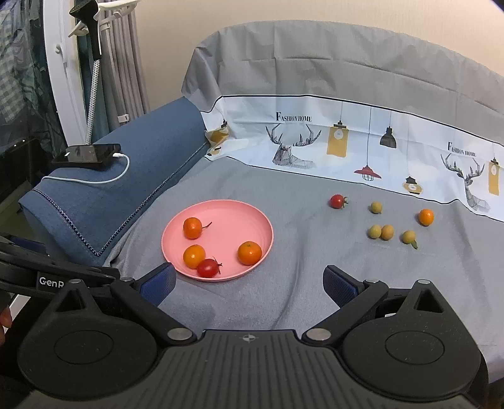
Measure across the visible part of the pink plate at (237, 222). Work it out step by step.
Actual span ~ 19.9 cm
Edges: (161, 240), (272, 240)
Span in pixels = 272 - 161 = 111 px
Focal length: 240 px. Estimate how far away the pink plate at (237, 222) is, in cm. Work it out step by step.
Distance = focal length * actual span / span in pixels = 240 * 19.9 / 111 = 43.0 cm
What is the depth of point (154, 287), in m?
0.104
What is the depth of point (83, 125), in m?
0.906
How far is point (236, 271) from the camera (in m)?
0.371
